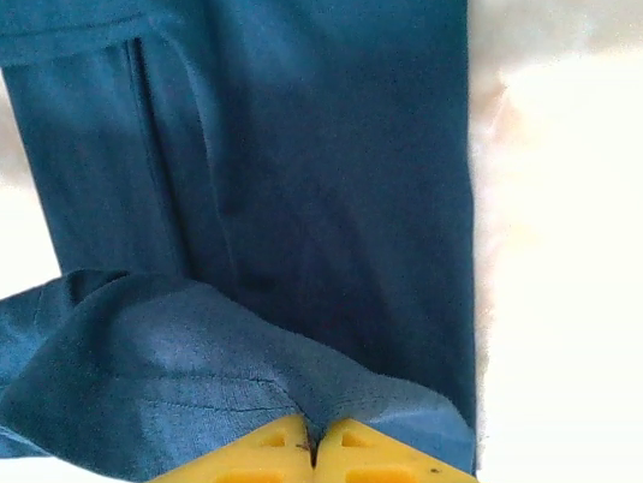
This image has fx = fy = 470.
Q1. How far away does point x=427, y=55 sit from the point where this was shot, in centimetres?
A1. 15.2 cm.

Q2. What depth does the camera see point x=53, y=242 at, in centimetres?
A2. 26.0 cm.

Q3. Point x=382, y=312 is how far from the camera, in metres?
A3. 0.185 m.

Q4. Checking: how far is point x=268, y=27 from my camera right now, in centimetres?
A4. 16.9 cm.

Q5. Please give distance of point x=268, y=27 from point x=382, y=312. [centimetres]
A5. 11.3 cm.

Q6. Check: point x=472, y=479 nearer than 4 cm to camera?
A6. No.

